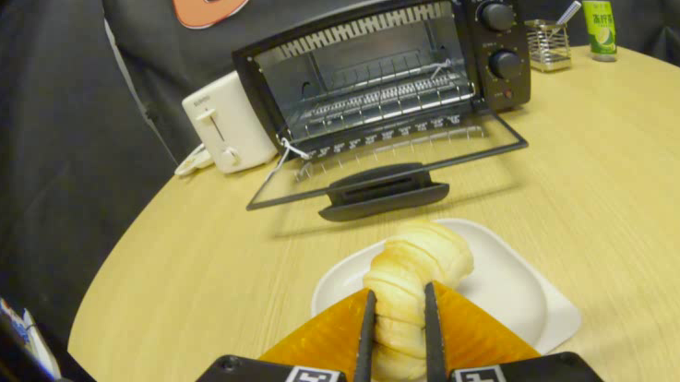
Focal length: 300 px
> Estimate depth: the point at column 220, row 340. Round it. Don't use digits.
nineteen centimetres
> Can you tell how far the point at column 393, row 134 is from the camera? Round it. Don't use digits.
thirty-seven centimetres
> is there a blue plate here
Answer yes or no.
no
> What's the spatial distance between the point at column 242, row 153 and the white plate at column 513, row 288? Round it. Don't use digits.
forty-three centimetres
